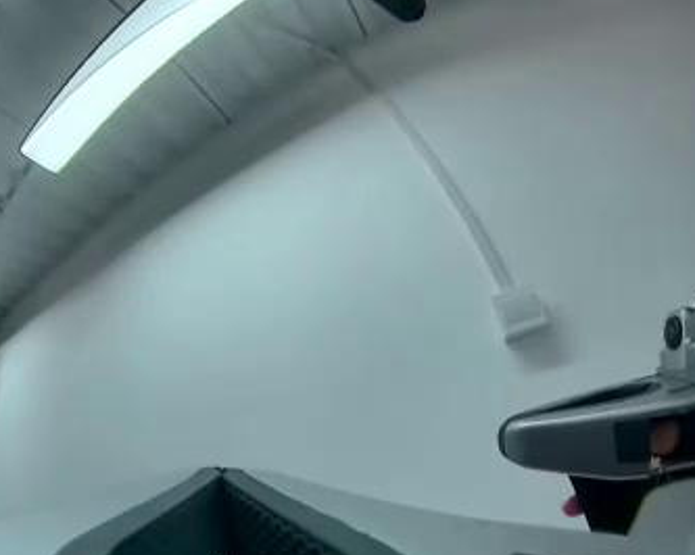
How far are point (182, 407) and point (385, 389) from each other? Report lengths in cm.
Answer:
Around 61.3 cm, point to point.
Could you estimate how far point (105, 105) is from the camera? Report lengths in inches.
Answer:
Looks like 31.0 in.
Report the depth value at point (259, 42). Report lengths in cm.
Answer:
Its depth is about 117.1 cm.
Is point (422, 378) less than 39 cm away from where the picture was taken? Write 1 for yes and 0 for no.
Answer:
0
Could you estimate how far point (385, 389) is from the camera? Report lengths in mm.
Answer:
694 mm from the camera.
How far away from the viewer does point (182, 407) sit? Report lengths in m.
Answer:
Roughly 0.821 m from the viewpoint.
